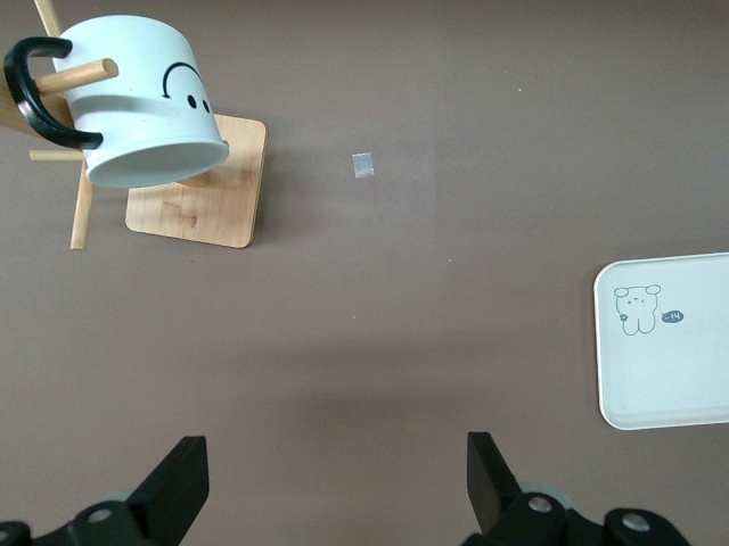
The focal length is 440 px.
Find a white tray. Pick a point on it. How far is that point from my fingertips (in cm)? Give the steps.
Where the fingertips would meet: pixel (340, 444), depth ~ 16.4 cm
White tray: pixel (664, 340), depth ~ 56.4 cm
Forward = object depth - fingertip depth = 56.4 - 16.4 = 40.0 cm
Right of the fingertips ~ 39.3 cm
Down from the fingertips ~ 1.9 cm
Total distance = sqrt(forward**2 + right**2 + down**2) = sqrt(40.0**2 + 39.3**2 + 1.9**2) = 56.1 cm
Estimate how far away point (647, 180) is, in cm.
55.3
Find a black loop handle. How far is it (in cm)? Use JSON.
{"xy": [21, 85], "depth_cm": 23.1}
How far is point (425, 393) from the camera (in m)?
0.572
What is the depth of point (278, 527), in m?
0.585
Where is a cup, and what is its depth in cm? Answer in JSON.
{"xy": [145, 131], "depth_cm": 26.4}
